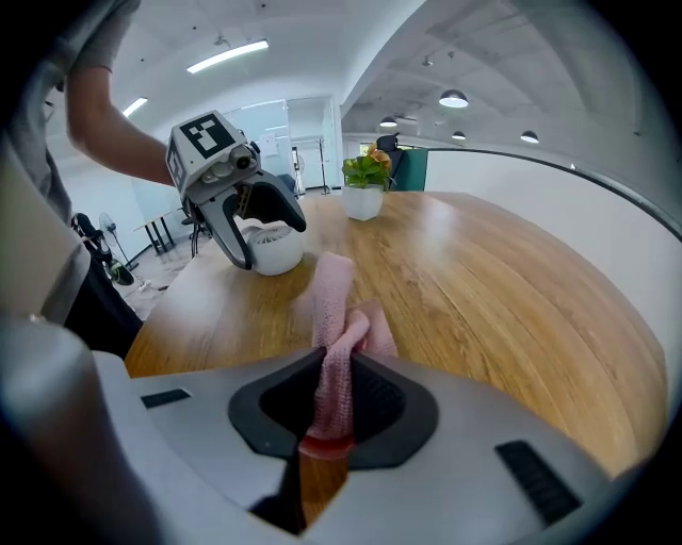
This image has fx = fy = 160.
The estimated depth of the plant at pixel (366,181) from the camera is 10.9in.
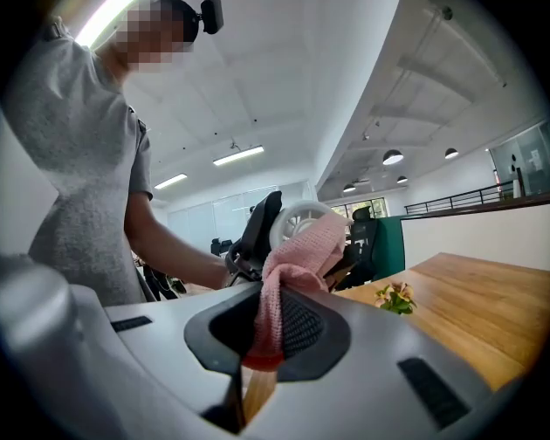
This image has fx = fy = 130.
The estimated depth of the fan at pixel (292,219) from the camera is 4.9in.
